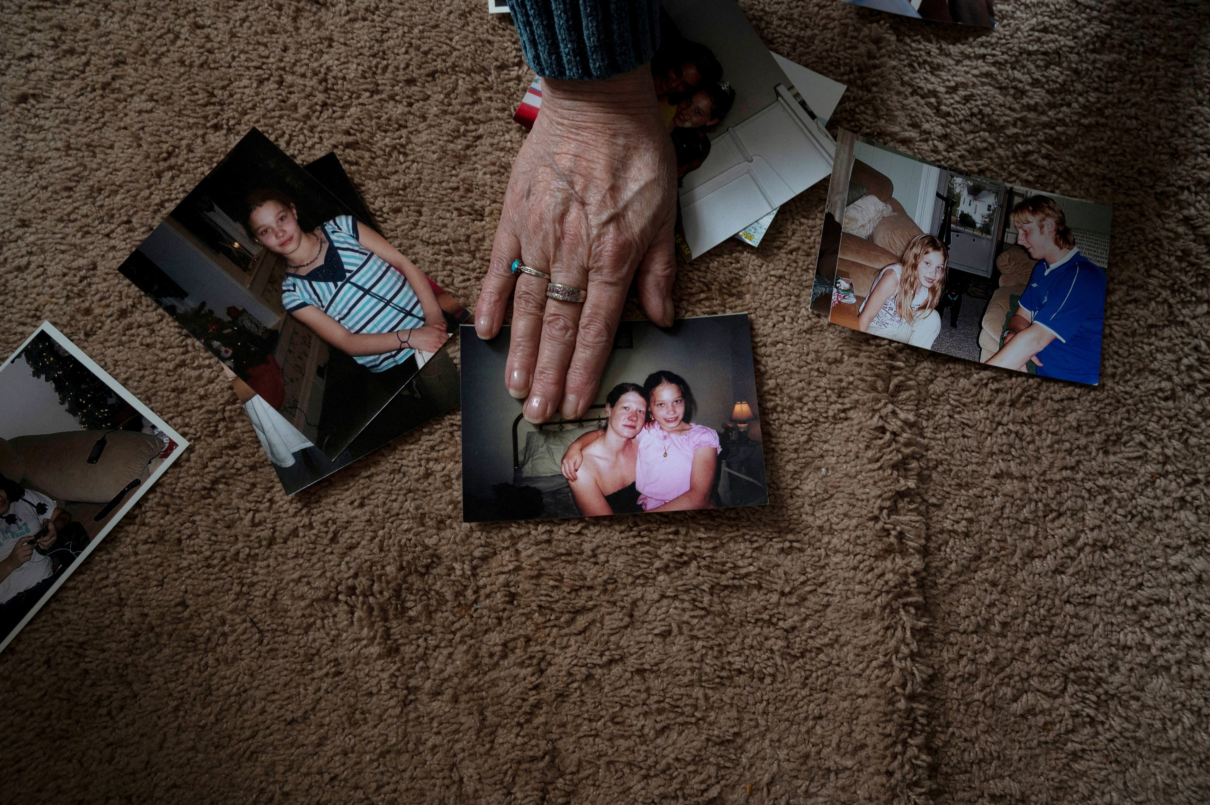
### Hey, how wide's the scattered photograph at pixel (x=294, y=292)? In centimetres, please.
10.4 cm

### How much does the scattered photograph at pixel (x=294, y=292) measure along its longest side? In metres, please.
0.152 m

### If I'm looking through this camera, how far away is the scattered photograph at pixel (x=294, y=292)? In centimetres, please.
39.3 cm

